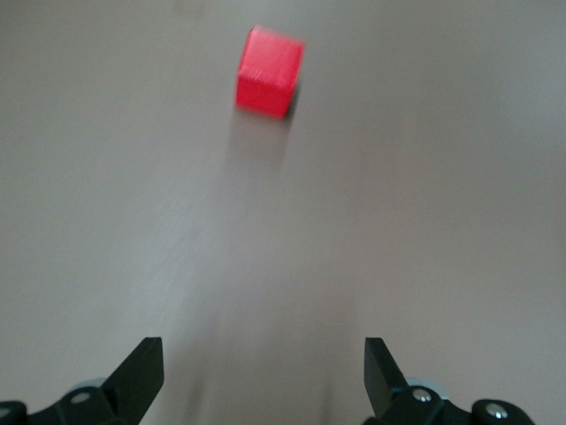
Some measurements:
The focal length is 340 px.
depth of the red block Around 28.8 cm.
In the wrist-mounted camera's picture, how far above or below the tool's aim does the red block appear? Up 17.9 cm.
